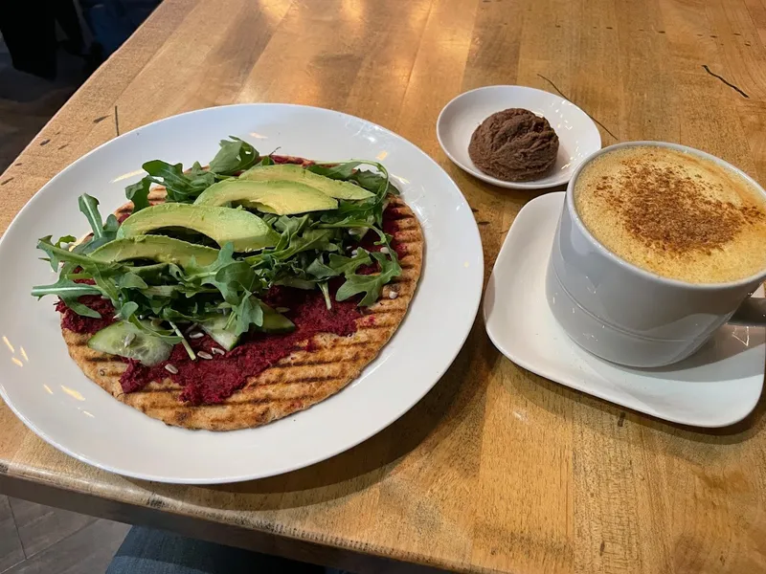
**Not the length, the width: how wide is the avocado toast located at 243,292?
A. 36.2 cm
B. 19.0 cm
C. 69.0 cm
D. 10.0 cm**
B

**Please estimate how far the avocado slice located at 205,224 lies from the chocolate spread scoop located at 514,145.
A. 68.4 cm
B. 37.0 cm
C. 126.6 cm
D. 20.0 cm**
D

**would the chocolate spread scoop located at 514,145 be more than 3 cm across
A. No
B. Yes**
B

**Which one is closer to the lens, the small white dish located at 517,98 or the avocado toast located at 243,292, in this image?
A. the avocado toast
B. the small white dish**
A

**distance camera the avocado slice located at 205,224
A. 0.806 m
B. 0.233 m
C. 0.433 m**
C

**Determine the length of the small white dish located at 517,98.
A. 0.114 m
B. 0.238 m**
A

